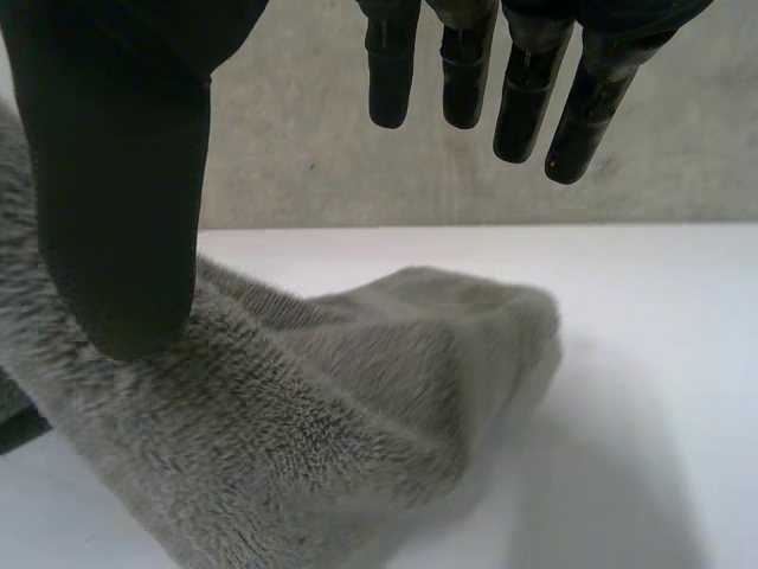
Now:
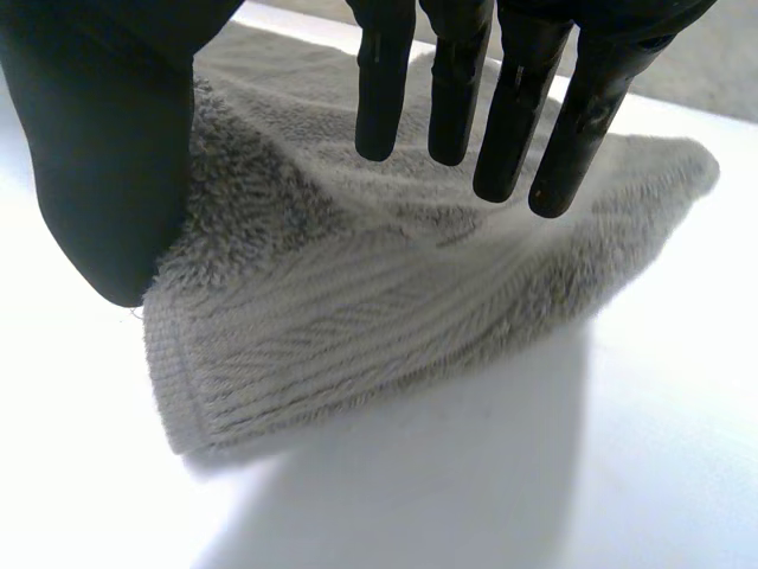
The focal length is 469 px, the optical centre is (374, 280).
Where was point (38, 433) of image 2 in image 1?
out of view
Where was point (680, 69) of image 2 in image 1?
[746, 190]
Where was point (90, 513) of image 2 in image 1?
out of view
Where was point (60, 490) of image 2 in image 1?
out of view
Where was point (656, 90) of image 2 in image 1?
[728, 214]
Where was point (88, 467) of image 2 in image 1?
out of view
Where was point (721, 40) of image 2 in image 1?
out of view
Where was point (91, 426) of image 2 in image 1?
out of view
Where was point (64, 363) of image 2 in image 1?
out of view
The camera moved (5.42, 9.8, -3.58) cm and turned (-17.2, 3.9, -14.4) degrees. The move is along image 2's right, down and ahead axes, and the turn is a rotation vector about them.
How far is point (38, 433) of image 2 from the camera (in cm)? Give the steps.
In image 1: out of view, so can't triangulate
Depth by eye: about 27.8 cm
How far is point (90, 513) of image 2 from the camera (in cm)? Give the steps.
In image 1: out of view, so can't triangulate
Depth by eye: about 25.4 cm
